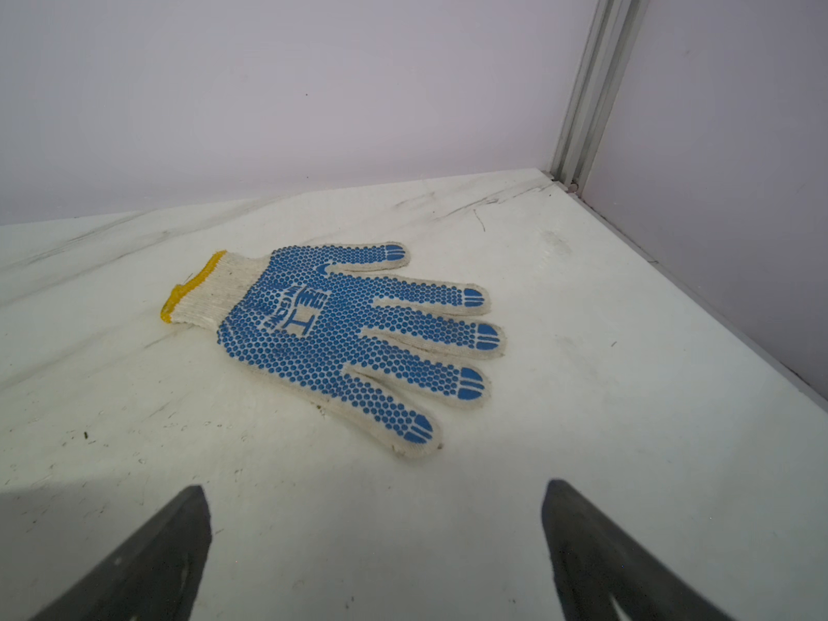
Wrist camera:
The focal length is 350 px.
how far is the yellow cuff at (x=192, y=284) away from the gripper tips
Tell me briefly.
Around 21.3 centimetres, I'd say.

